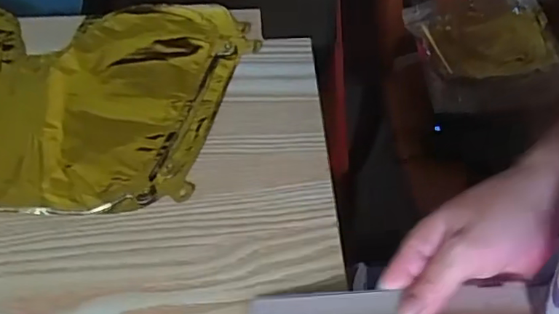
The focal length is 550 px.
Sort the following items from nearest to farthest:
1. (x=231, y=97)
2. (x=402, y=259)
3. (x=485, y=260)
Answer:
1. (x=485, y=260)
2. (x=402, y=259)
3. (x=231, y=97)

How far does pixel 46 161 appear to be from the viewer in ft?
1.31

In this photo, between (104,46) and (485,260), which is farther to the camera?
(104,46)

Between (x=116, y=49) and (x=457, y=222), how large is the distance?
1.036 feet

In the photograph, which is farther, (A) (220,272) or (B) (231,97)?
(B) (231,97)

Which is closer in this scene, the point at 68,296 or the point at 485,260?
the point at 485,260

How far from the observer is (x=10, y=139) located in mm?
419

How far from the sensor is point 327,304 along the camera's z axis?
1.093 ft

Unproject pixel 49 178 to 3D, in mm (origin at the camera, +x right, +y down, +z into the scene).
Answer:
(-158, 15, 395)

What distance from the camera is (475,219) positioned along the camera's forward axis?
305 millimetres

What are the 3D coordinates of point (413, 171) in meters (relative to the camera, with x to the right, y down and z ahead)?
(0.216, 0.024, 0.865)

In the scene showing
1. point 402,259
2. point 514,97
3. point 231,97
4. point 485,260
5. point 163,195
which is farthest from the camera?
point 514,97

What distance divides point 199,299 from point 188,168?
103 mm

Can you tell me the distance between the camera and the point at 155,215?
0.39 meters

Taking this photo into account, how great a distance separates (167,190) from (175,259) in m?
0.06

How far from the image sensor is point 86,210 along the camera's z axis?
0.39m

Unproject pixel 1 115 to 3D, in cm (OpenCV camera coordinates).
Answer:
(-20.9, -3.1, 43.9)

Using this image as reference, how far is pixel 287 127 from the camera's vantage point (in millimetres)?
430

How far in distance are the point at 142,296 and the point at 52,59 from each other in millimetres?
233

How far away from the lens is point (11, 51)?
482mm

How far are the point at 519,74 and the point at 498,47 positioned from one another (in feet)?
0.25

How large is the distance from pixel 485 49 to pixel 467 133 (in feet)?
0.54

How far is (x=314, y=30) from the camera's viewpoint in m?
1.12
